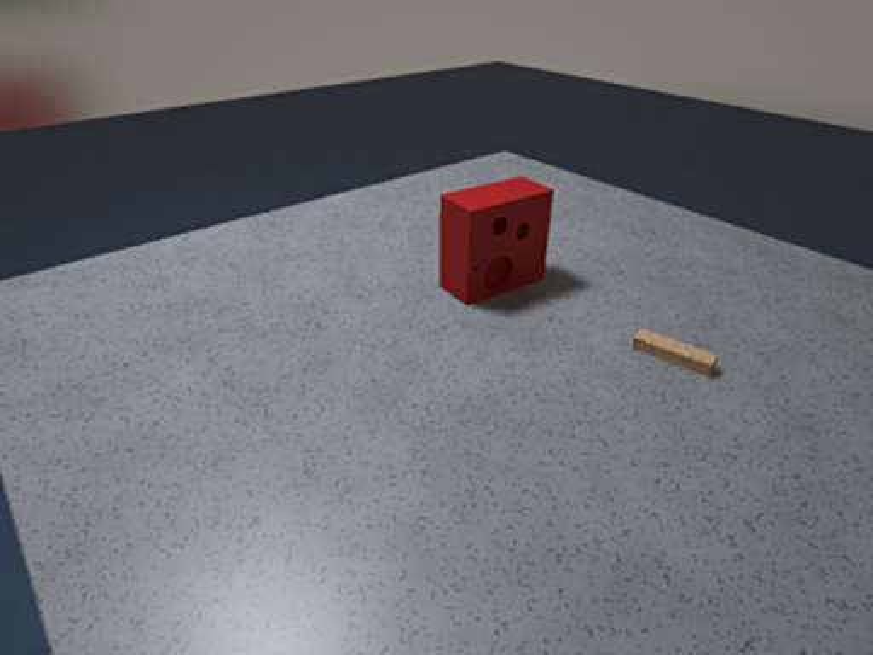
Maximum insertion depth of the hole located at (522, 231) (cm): 1
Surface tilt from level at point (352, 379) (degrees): 0
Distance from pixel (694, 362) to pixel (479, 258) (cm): 26
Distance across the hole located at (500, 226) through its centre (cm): 2
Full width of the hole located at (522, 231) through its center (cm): 2
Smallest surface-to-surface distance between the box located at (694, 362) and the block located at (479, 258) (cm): 16
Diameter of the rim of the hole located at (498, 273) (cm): 5
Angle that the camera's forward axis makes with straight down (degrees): 57
